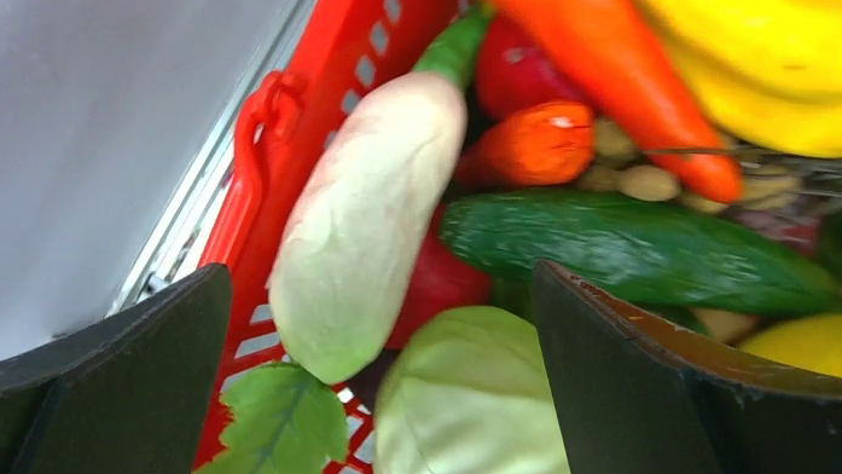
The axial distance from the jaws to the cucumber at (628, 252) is 3.8 centimetres.
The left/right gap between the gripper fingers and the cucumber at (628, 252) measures 9.9 centimetres to the right.
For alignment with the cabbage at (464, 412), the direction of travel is right.
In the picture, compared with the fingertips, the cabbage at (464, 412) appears lower.
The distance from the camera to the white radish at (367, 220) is 17.7 centimetres.
